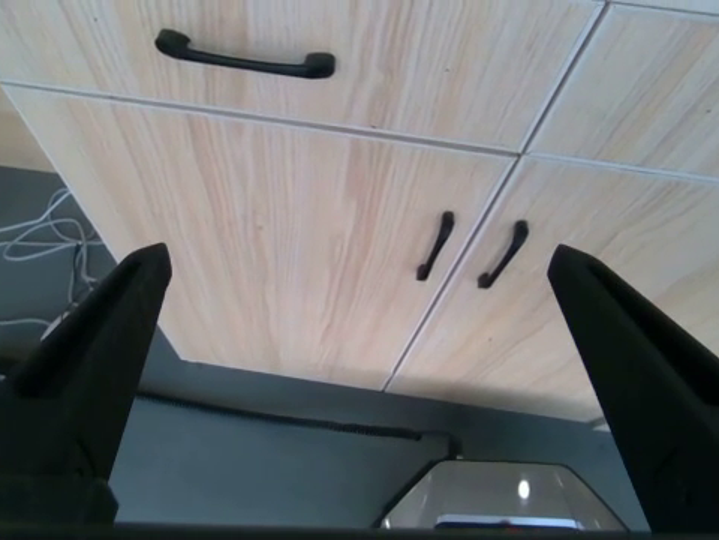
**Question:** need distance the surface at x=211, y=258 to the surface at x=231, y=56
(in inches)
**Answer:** 12.0 inches

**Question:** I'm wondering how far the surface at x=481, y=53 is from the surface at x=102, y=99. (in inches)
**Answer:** 11.7 inches

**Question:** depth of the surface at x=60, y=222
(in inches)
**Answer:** 44.2 inches

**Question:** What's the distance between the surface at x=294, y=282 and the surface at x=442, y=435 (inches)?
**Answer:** 22.2 inches

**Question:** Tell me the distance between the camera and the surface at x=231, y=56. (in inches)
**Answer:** 13.8 inches

